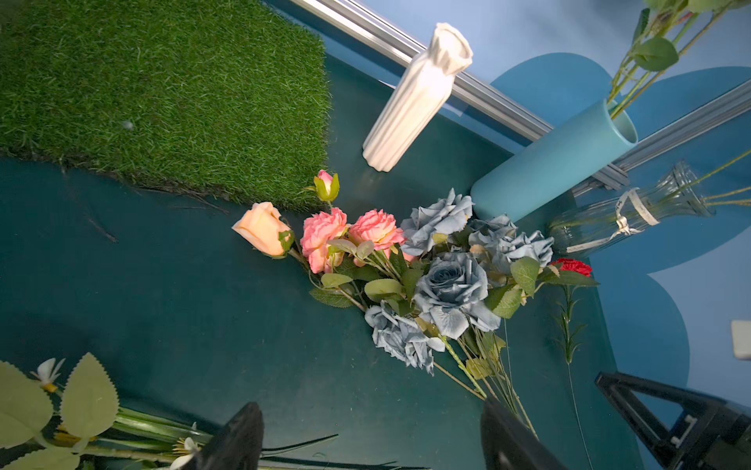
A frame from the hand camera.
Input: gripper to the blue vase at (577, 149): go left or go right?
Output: right
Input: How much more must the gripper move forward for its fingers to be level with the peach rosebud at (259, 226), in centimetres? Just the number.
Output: 18.4
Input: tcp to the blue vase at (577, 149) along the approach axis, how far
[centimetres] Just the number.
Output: 29.6
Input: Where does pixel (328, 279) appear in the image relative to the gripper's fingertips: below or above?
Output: above
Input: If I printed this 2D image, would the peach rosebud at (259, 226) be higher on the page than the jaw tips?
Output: yes
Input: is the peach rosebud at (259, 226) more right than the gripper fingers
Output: no
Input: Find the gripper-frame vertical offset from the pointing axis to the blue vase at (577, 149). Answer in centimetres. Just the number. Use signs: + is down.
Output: -4.8
